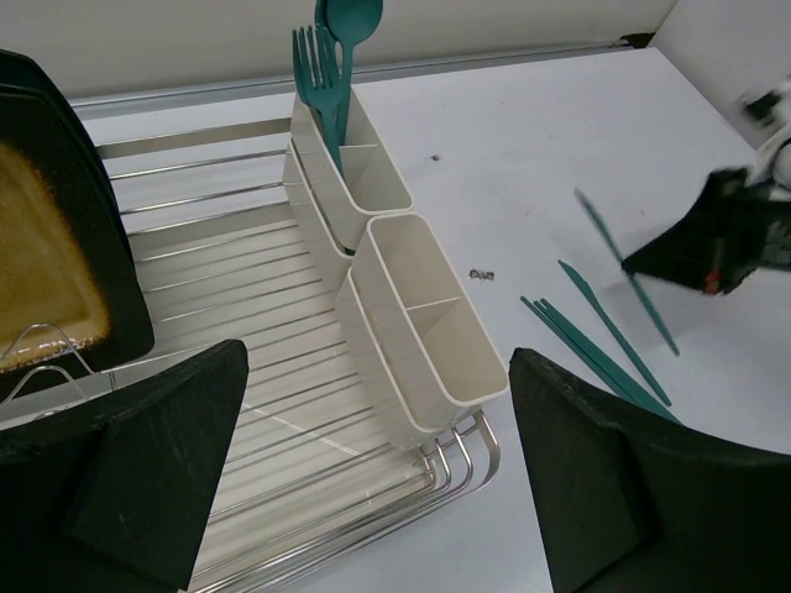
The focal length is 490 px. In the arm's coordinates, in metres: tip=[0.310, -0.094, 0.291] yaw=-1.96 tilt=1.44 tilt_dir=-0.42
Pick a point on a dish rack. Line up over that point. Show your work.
Dish rack: at (317, 487)
Going straight down, the gripper lands at: (320, 499)
Error right in the image ≈ -0.002 m
Error up in the image ≈ 0.009 m
Image right, in the arm's axes = (cos(yaw), sin(yaw)) = (cos(-1.96), sin(-1.96)) = (-0.379, -0.925)
Image up, in the arm's axes = (-sin(yaw), cos(yaw)) = (0.925, -0.379)
Move = error right · image right + error up · image up = -0.002 · (-0.379, -0.925) + 0.009 · (0.925, -0.379) = (0.009, -0.002) m
Target = tip + move = (0.310, -0.094) + (0.009, -0.002) = (0.319, -0.096) m
Distance to move = √(0.009² + (-0.002)²) = 0.009 m
Lined up to begin with (within 0.02 m)? 0.009 < 0.02, so yes
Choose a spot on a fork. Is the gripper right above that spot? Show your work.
Fork: at (317, 77)
Going straight down, the gripper lands at: (320, 499)
Error right in the image ≈ -0.033 m
Error up in the image ≈ 0.208 m
Image right, in the arm's axes = (cos(yaw), sin(yaw)) = (cos(-1.96), sin(-1.96)) = (-0.379, -0.925)
Image up, in the arm's axes = (-sin(yaw), cos(yaw)) = (0.925, -0.379)
Move = error right · image right + error up · image up = -0.033 · (-0.379, -0.925) + 0.208 · (0.925, -0.379) = (0.205, -0.048) m
Target = tip + move = (0.310, -0.094) + (0.205, -0.048) = (0.515, -0.142) m
Distance to move = √(0.205² + (-0.048)²) = 0.211 m
Lined up (within 0.02 m)? 0.211 ≥ 0.02, so no
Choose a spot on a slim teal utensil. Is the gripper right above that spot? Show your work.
Slim teal utensil: at (570, 271)
Going straight down, the gripper lands at: (320, 499)
Error right in the image ≈ 0.260 m
Error up in the image ≈ 0.255 m
Image right, in the arm's axes = (cos(yaw), sin(yaw)) = (cos(-1.96), sin(-1.96)) = (-0.379, -0.925)
Image up, in the arm's axes = (-sin(yaw), cos(yaw)) = (0.925, -0.379)
Move = error right · image right + error up · image up = 0.260 · (-0.379, -0.925) + 0.255 · (0.925, -0.379) = (0.137, -0.337) m
Target = tip + move = (0.310, -0.094) + (0.137, -0.337) = (0.447, -0.431) m
Distance to move = √(0.137² + (-0.337)²) = 0.364 m
Lined up (within 0.02 m)? 0.364 ≥ 0.02, so no
